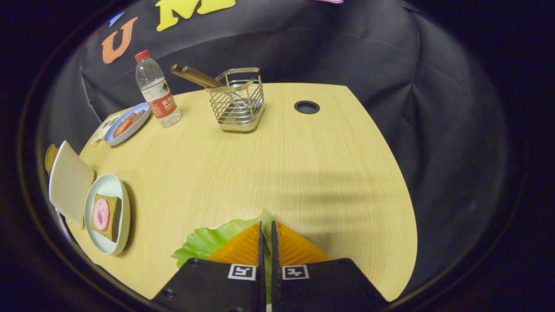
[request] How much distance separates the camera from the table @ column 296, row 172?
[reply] It's roughly 214 mm from the lens.
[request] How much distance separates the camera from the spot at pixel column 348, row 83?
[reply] It's roughly 509 mm from the lens.
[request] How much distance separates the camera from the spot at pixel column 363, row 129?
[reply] It's roughly 274 mm from the lens.
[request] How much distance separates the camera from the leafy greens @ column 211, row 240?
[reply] It's roughly 139 mm from the lens.
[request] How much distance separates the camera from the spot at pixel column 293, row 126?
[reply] It's roughly 283 mm from the lens.
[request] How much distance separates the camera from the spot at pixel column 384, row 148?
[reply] It's roughly 236 mm from the lens.
